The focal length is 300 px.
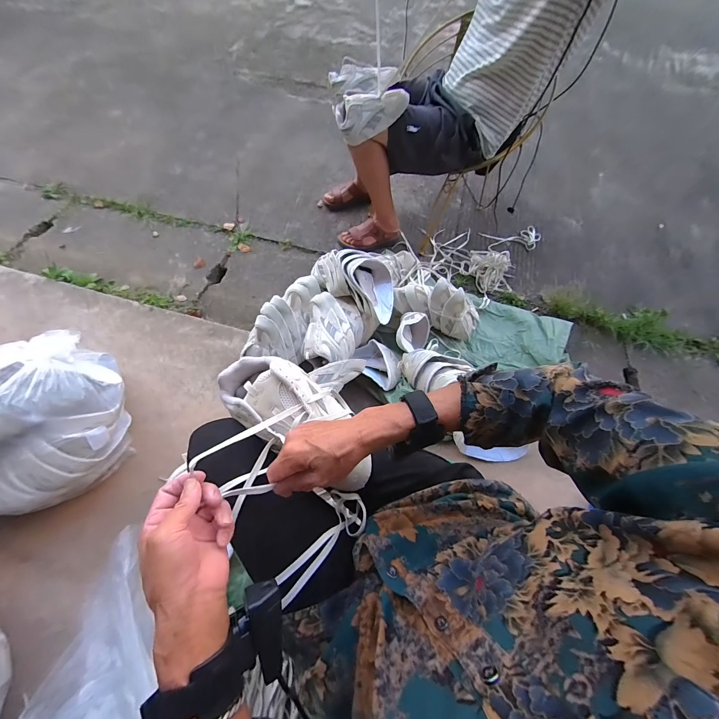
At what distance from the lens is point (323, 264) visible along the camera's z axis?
3.089 feet

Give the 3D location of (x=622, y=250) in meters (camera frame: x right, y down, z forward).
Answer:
(0.684, -0.282, 0.788)

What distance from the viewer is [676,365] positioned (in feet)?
2.17

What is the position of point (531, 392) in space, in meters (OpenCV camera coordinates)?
(0.160, 0.030, 0.283)

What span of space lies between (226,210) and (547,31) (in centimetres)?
108.1

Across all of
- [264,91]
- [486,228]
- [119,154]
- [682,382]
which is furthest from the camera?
[264,91]

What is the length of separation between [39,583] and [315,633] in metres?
0.73

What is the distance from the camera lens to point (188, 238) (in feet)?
3.73

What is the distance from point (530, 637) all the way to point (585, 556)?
6.8cm

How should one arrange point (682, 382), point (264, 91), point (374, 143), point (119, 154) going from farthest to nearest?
1. point (264, 91)
2. point (119, 154)
3. point (374, 143)
4. point (682, 382)

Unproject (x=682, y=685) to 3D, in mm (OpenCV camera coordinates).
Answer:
(141, 142, 132)

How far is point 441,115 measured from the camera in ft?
2.67

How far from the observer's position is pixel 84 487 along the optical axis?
0.69m

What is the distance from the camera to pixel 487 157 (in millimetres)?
845

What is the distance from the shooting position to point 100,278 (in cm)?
102.6

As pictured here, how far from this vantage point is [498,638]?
0.21m

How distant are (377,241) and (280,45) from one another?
1.48 meters

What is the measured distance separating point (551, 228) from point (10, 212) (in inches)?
76.59

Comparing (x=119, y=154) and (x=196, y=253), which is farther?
(x=119, y=154)

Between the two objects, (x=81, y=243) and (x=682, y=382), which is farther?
(x=81, y=243)

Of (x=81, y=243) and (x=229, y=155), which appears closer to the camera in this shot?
(x=81, y=243)

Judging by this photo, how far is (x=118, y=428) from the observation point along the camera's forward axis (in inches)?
28.85

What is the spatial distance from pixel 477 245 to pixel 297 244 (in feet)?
2.09
